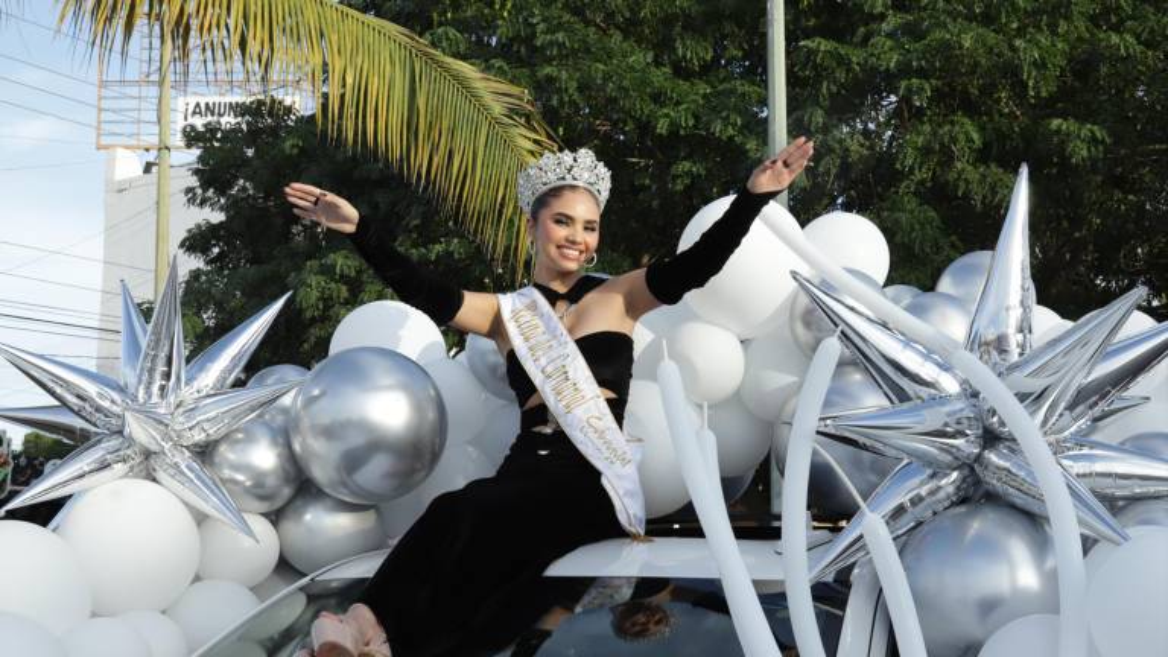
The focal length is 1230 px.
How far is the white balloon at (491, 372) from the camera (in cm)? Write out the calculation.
Opposite edges: (466, 337), (515, 401)
Actual size ≈ 24.2 cm
Size in the image = √((515 - 466)² + (401 - 337)²) = 81 px
Depth = focal length · actual size / size in the image = 1230 · 24.2 / 81 = 367.5 cm
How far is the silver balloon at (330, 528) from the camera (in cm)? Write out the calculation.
Opposite edges: (275, 528), (383, 528)
Actual size ≈ 29.9 cm
Size in the image = 383 - 275 = 108 px
Depth = focal length · actual size / size in the image = 1230 · 29.9 / 108 = 340.5 cm
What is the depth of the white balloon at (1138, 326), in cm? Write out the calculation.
Opposite edges: (1114, 340), (1157, 322)
Actual size ≈ 12.5 cm
Size in the image = √((1157 - 1114)² + (340 - 322)²) = 47 px
Depth = focal length · actual size / size in the image = 1230 · 12.5 / 47 = 327.1 cm
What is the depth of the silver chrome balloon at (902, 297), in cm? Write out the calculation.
Opposite edges: (882, 291), (922, 291)
Actual size ≈ 11.5 cm
Size in the image = 922 - 882 = 40 px
Depth = focal length · actual size / size in the image = 1230 · 11.5 / 40 = 353.6 cm
